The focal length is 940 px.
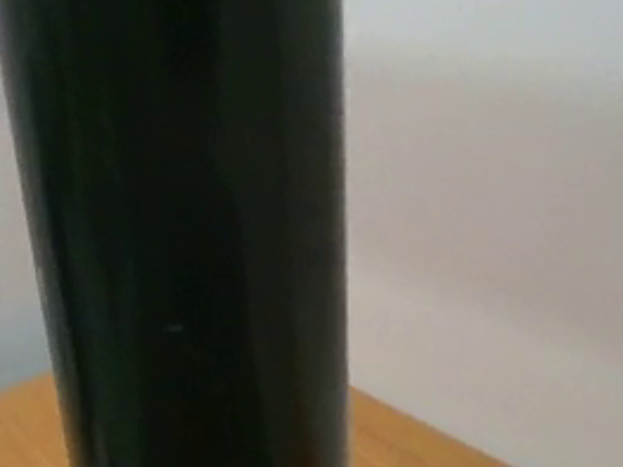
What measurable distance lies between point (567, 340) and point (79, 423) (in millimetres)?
545

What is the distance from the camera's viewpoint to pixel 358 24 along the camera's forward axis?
633 millimetres

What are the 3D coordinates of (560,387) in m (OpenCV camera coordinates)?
(0.155, 0.097, 0.588)

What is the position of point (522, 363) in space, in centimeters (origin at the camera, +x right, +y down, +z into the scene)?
(13.5, 8.4, 60.6)

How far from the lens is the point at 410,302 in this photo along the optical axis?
2.190 ft

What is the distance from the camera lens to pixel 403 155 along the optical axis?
0.64 m

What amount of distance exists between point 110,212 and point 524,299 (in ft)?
1.83

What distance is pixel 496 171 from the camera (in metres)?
0.58

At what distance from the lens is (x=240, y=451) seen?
0.193 ft

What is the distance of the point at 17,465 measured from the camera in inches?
25.55

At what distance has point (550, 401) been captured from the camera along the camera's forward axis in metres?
0.60

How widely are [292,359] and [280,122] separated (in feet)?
0.05

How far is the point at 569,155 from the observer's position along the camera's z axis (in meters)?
0.54

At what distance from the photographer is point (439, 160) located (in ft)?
2.01

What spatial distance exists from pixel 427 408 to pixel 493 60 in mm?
258

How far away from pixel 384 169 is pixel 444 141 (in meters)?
0.06

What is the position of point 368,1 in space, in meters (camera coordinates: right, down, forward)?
(0.035, -0.147, 0.623)
